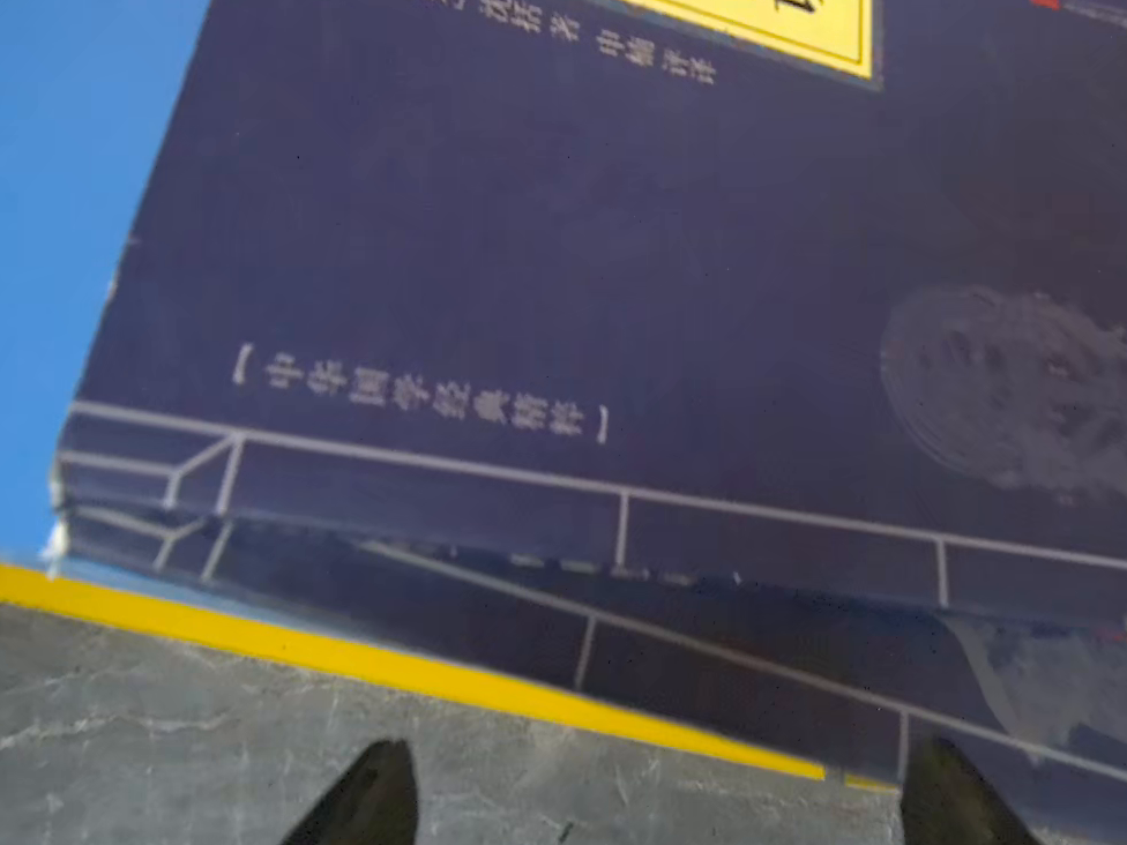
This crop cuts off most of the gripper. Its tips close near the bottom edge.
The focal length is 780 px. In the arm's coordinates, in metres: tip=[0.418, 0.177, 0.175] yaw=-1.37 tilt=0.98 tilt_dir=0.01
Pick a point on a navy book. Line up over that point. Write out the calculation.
Navy book: at (680, 231)
Where the gripper would land: (507, 788)
Gap right in the image ~ 0.000 m
Gap up in the image ~ 0.071 m
Image right, in the arm's axes = (cos(yaw), sin(yaw)) = (cos(-1.37), sin(-1.37)) = (0.199, -0.980)
Image up, in the arm's axes = (-sin(yaw), cos(yaw)) = (0.980, 0.199)
Move = gap right * image right + gap up * image up = 0.000 * (0.199, -0.980) + 0.071 * (0.980, 0.199) = (0.070, 0.014) m
Target = tip + move = (0.418, 0.177) + (0.070, 0.014) = (0.488, 0.191) m
Length of the move = sqrt(0.070**2 + 0.014**2) = 0.071 m
Lined up to begin with (within 0.02 m)? 0.071 >= 0.02, so no
